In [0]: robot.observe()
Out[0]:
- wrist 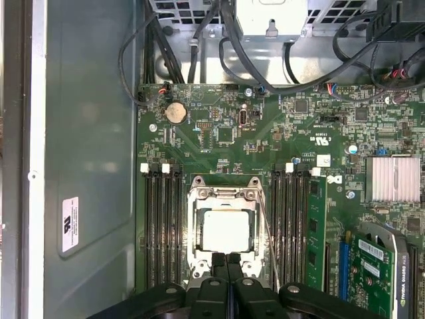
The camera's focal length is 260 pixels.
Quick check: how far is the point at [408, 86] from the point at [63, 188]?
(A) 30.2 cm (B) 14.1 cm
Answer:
(A) 30.2 cm
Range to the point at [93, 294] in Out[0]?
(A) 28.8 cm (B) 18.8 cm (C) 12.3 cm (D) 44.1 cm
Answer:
(B) 18.8 cm
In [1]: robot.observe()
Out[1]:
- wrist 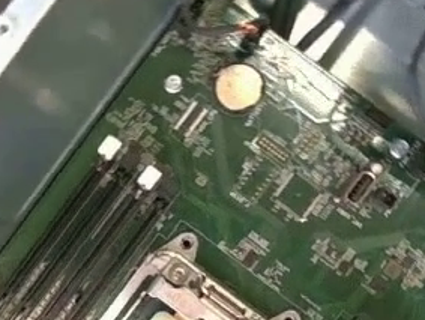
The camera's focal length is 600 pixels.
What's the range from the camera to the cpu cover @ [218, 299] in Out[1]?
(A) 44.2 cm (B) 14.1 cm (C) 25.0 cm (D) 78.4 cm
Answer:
(C) 25.0 cm
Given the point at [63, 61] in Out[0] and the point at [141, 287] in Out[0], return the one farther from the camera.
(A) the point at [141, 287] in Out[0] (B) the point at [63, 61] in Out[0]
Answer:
(A) the point at [141, 287] in Out[0]
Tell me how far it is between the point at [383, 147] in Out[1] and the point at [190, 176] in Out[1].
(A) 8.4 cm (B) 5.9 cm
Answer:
(A) 8.4 cm
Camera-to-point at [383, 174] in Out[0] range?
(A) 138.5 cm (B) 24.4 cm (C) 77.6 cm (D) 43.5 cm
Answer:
(B) 24.4 cm
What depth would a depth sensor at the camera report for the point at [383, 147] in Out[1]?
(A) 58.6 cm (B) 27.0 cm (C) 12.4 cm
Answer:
(B) 27.0 cm
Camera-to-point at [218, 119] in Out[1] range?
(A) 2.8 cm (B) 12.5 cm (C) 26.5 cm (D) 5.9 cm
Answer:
(C) 26.5 cm
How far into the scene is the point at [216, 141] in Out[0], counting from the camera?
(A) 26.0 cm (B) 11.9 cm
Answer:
(A) 26.0 cm
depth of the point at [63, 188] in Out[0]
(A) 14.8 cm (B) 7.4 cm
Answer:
(A) 14.8 cm
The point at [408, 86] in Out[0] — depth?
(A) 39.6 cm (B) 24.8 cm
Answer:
(B) 24.8 cm
